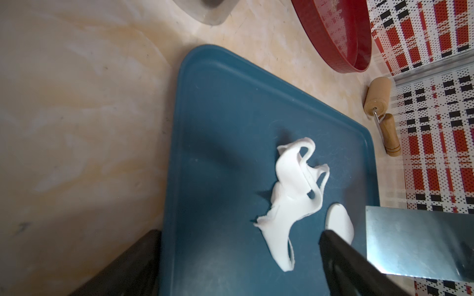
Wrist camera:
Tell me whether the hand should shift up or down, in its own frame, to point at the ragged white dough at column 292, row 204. You'd move down.
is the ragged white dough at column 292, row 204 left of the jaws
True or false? false
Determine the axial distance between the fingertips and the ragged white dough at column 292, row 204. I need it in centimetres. 5.5 cm in the pointing direction.
